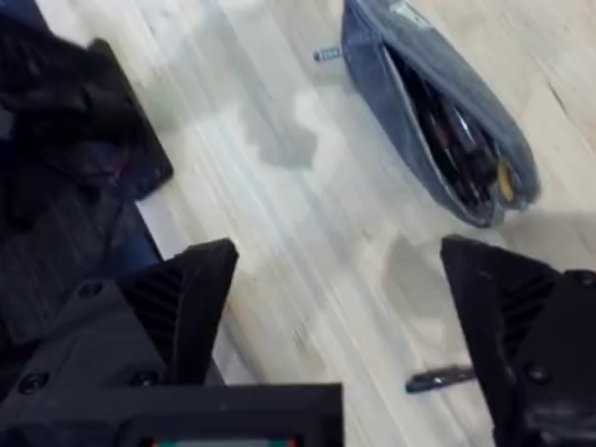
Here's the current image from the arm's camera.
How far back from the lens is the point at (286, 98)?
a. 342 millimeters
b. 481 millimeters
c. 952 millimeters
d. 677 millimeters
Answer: b
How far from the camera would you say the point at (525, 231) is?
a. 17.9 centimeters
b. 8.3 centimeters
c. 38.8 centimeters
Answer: c
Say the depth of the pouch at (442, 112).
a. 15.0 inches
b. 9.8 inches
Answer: a
